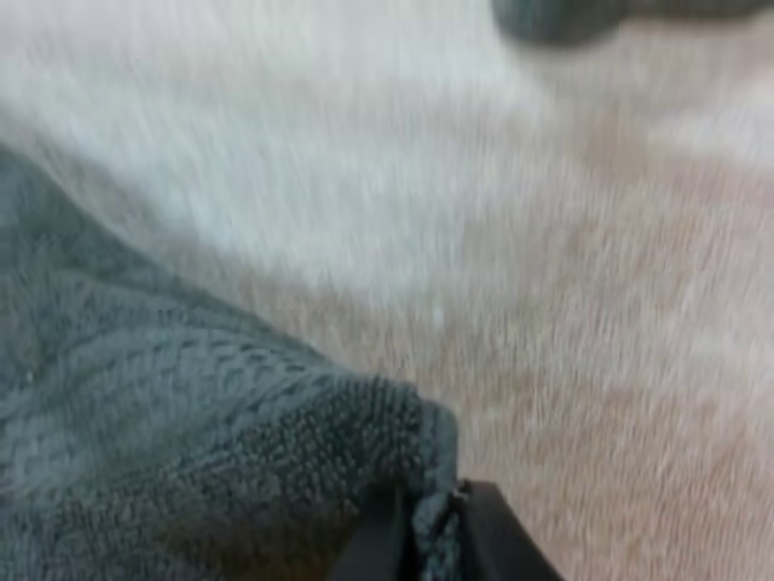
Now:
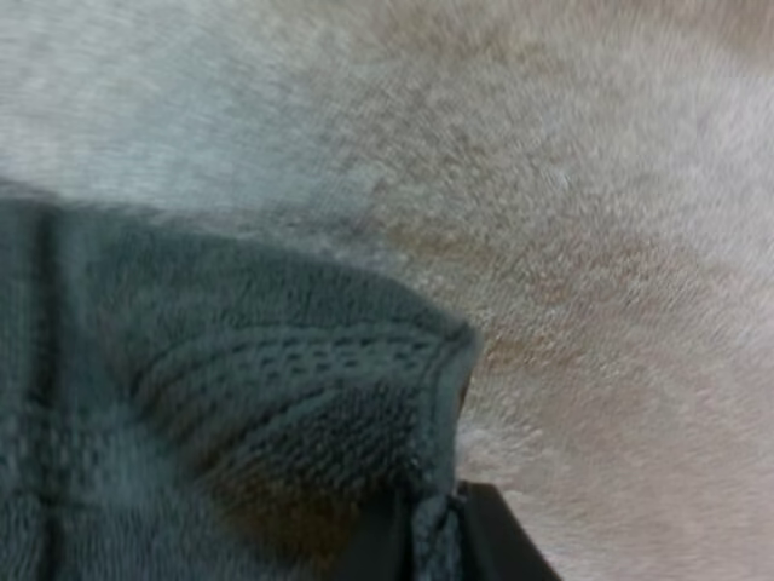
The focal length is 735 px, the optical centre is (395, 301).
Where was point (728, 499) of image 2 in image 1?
out of view
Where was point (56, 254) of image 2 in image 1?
out of view
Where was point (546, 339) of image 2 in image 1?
hidden
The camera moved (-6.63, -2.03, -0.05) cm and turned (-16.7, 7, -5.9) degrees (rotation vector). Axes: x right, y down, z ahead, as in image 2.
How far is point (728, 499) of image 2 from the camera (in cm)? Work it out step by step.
In image 1: out of view, so can't triangulate
Estimated depth ≈ 29.1 cm
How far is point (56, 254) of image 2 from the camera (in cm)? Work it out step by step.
In image 1: out of view, so can't triangulate
Estimated depth ≈ 18.2 cm
